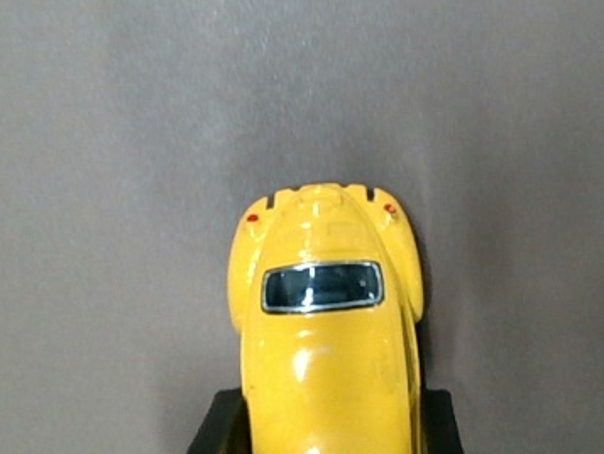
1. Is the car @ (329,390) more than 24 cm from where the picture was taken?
No.
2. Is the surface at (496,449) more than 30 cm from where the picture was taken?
No.
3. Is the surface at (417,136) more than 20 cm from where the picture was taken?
No.
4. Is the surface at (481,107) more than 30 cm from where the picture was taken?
No.
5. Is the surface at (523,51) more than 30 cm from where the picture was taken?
No.
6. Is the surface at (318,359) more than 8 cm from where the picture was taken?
Yes.
